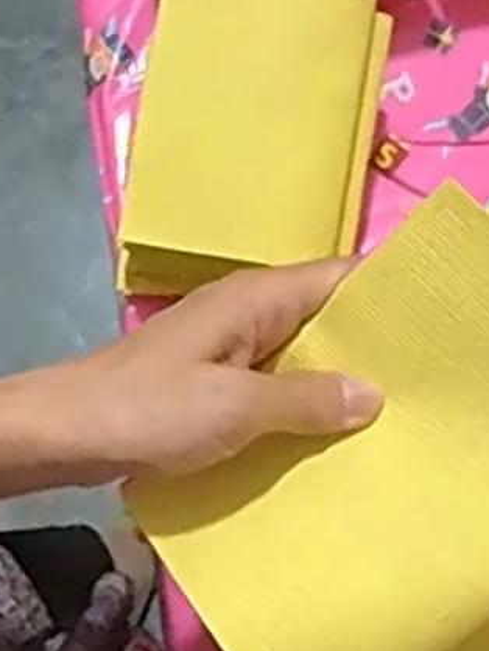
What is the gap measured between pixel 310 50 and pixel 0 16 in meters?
1.003

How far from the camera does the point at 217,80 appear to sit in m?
0.586

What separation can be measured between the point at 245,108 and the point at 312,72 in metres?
0.041

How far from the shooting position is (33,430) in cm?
34.0

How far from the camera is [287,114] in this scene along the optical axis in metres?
0.584

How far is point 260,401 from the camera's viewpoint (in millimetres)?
342

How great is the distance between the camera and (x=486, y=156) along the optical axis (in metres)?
0.675

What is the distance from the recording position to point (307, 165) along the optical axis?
1.930 ft

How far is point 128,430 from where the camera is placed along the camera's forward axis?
335 mm

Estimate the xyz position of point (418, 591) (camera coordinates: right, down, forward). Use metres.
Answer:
(0.057, 0.086, 0.360)

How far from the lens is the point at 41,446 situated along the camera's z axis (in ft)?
1.117

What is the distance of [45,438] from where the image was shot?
1.114 feet

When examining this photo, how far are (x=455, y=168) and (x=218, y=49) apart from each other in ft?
0.600

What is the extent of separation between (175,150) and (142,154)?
0.019 metres

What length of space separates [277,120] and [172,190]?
69 millimetres

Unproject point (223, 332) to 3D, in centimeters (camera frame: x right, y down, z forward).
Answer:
(-0.7, 0.2, 35.3)

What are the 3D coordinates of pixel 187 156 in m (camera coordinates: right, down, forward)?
(-0.031, -0.092, 0.591)
